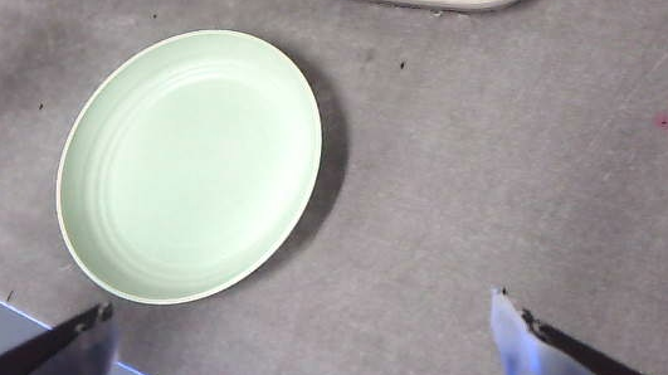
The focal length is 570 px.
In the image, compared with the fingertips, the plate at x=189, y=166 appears higher.
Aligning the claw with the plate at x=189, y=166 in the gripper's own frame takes 8.4cm to the left and 4.5cm down.
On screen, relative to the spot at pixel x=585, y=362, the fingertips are higher.
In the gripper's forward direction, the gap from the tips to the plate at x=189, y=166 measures 26.8cm.
